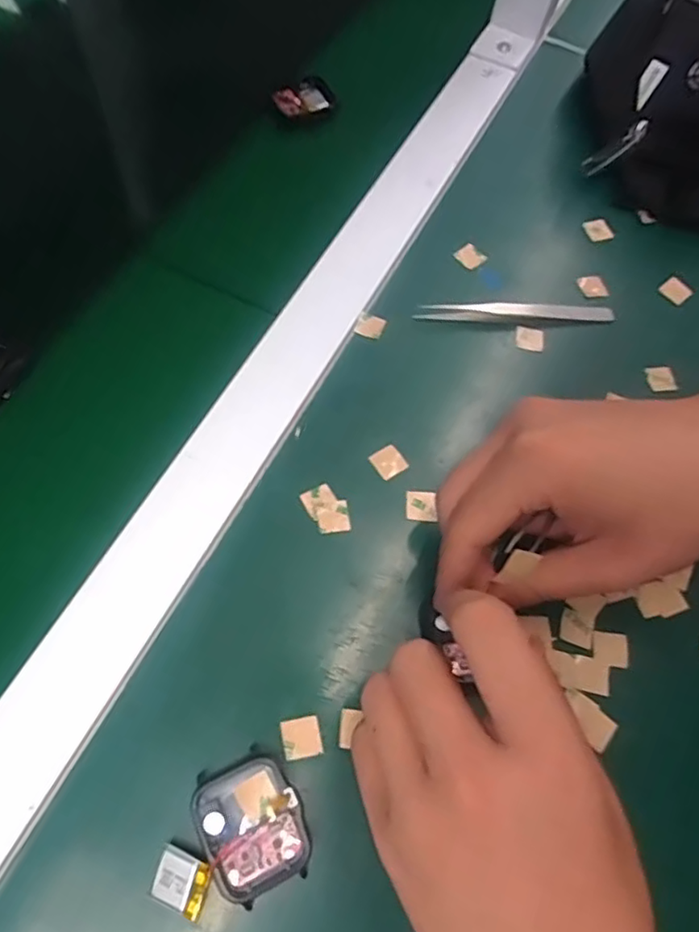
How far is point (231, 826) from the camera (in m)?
0.225
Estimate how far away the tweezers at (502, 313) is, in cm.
34.8
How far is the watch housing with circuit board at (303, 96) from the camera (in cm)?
41.8
